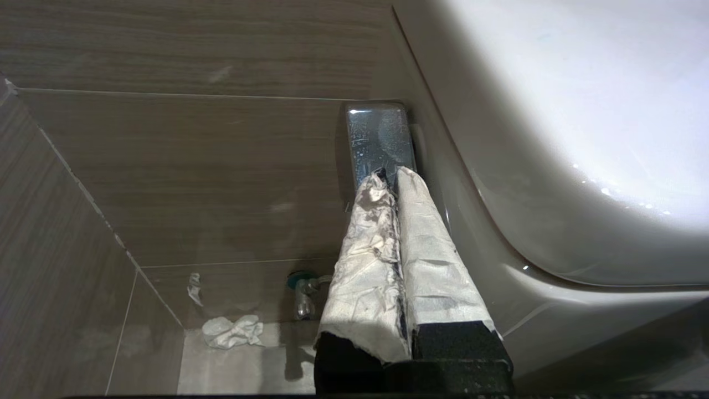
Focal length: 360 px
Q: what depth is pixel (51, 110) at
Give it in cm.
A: 35.0 centimetres from the camera.
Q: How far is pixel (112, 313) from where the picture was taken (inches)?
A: Approximately 19.6 inches.
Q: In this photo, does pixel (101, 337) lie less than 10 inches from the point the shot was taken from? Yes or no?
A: no
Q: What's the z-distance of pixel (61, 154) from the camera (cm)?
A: The depth is 39.7 centimetres.
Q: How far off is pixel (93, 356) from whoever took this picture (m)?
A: It's roughly 0.442 metres from the lens.
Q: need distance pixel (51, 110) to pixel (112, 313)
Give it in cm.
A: 28.4 centimetres or so.
